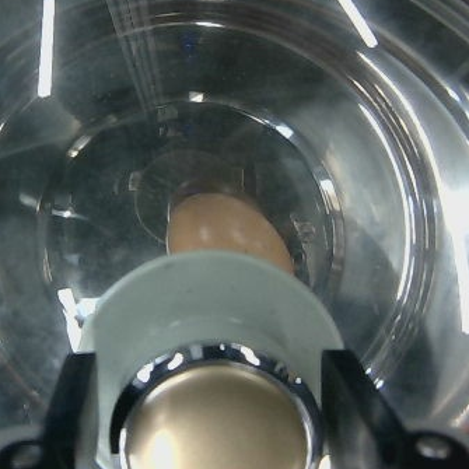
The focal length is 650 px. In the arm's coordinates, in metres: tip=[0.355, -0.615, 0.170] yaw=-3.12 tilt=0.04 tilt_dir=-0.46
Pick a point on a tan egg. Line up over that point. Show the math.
Tan egg: pixel (206, 220)
Spot straight below the gripper: (207, 385)
Offset right in the image ~ 0.003 m
Offset up in the image ~ 0.019 m
Image right, in the arm's axes = (cos(yaw), sin(yaw)) = (cos(-3.12), sin(-3.12)) = (-1.000, -0.022)
Image up, in the arm's axes = (-sin(yaw), cos(yaw)) = (0.022, -1.000)
Move = offset right * image right + offset up * image up = 0.003 * (-1.000, -0.022) + 0.019 * (0.022, -1.000) = (-0.003, -0.019) m
Target = tip + move = (0.355, -0.615) + (-0.003, -0.019) = (0.352, -0.634) m
Distance to move = sqrt((-0.003)**2 + (-0.019)**2) = 0.019 m
Lined up before the move (within 0.02 m)? 0.019 < 0.02, so yes
